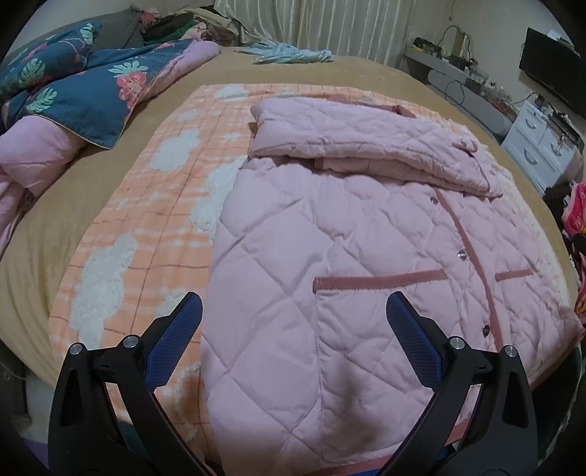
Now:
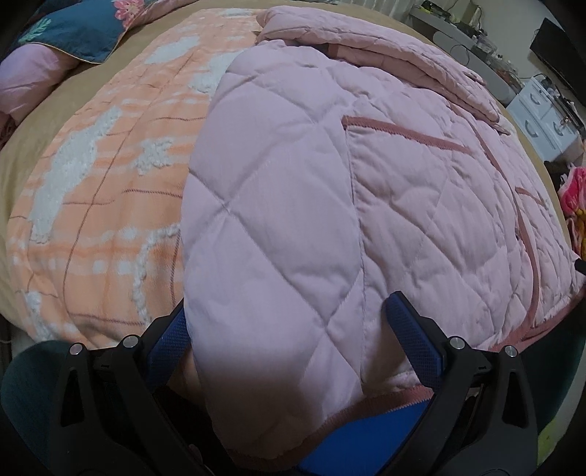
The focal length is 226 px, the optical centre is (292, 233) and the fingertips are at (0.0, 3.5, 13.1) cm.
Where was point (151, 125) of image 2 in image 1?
[165, 270]
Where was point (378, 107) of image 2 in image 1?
[351, 252]
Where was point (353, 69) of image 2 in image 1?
[336, 192]
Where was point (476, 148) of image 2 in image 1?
[451, 255]
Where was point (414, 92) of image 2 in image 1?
[395, 200]
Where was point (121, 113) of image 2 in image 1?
[136, 245]
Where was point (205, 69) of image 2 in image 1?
[204, 191]
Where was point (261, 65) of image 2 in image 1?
[247, 223]
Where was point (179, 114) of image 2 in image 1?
[186, 261]
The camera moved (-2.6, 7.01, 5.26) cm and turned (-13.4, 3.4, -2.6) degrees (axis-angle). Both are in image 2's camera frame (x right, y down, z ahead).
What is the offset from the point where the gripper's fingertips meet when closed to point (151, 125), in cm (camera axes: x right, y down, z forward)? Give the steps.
Same point in image 1: (165, 270)
Lens distortion: too large to triangulate
Depth by eye ≈ 13.9 cm
Right of the camera ≈ -11.2 cm
Down from the camera ≈ -8.6 cm
From the fingertips = (right, down, depth) − fingertips = (-11.2, -8.6, 13.9) − (0.0, 3.5, 13.1) = (-11.2, -12.1, 0.8) cm
Between the fingers? no
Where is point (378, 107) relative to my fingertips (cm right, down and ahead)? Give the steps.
Same point in image 1: (351, 252)
Lens distortion: too large to triangulate
Depth by eye ≈ 14.4 cm
Right of the camera ≈ 6.6 cm
Down from the camera ≈ -9.6 cm
From the fingertips = (right, down, depth) − fingertips = (6.6, -9.6, 14.4) − (0.0, 3.5, 13.1) = (6.6, -13.1, 1.3) cm
Between the fingers? no
